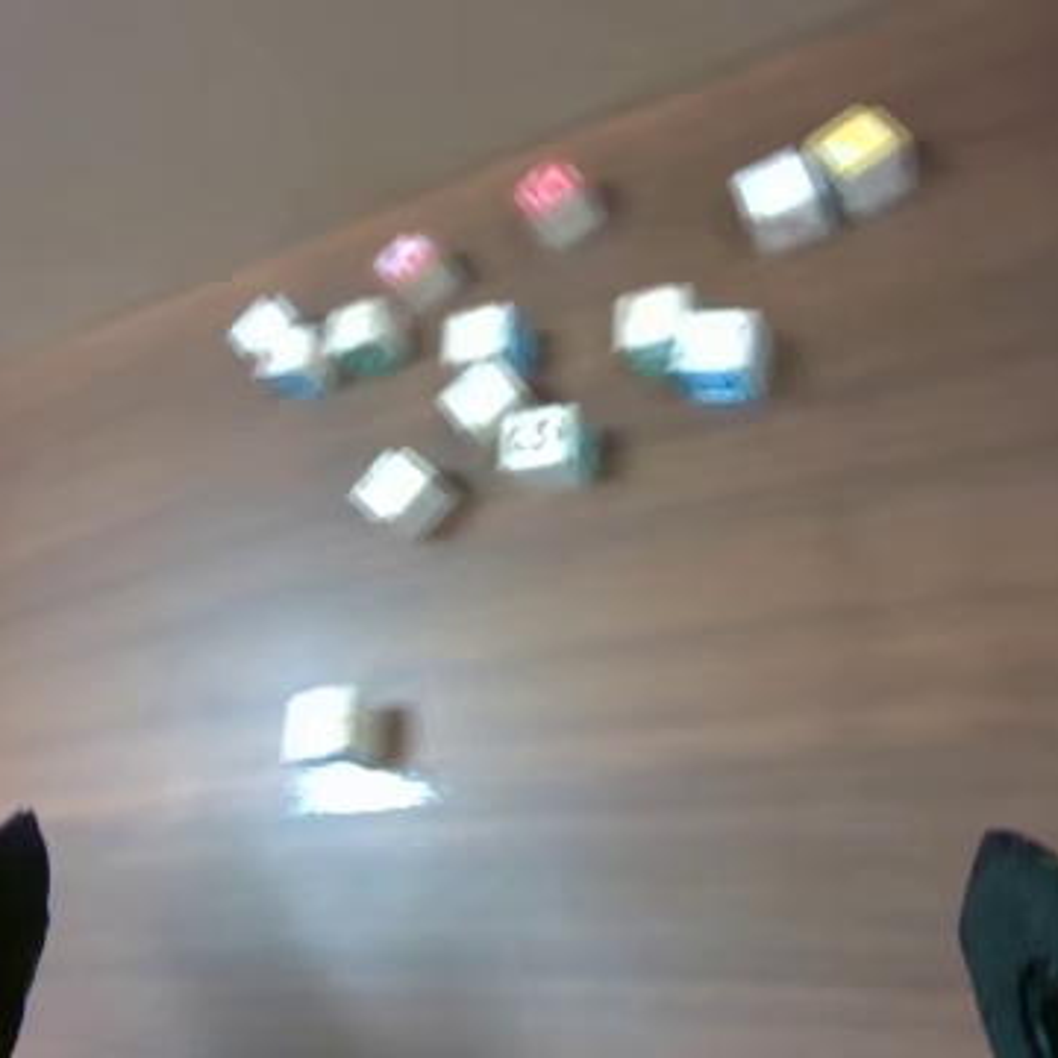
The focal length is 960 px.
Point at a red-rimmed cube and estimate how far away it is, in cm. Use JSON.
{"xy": [556, 201], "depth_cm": 51.8}
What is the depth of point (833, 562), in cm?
39.5
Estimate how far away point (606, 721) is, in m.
0.413
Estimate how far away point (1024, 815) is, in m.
0.328
